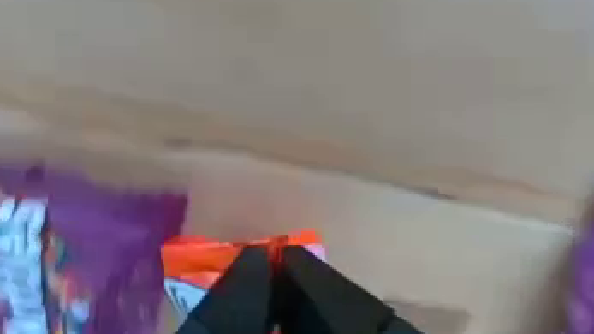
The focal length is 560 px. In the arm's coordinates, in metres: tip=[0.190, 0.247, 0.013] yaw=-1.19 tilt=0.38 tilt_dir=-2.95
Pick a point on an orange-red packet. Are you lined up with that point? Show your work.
Orange-red packet: at (206, 262)
Where the gripper would land: (286, 187)
Error right in the picture ≈ -0.017 m
Error up in the picture ≈ -0.011 m
Picture right, in the arm's axes = (cos(yaw), sin(yaw)) = (cos(-1.19), sin(-1.19)) = (0.372, -0.928)
Picture up, in the arm's axes = (-sin(yaw), cos(yaw)) = (0.928, 0.372)
Move = error right × picture right + error up × picture up = -0.017 × (0.372, -0.928) + (-0.011) × (0.928, 0.372) = (-0.017, 0.012) m
Target = tip + move = (0.190, 0.247) + (-0.017, 0.012) = (0.173, 0.259) m
Length of the move = √((-0.017)² + 0.012²) = 0.021 m
Lined up (within 0.02 m)? 0.021 ≥ 0.02, so no
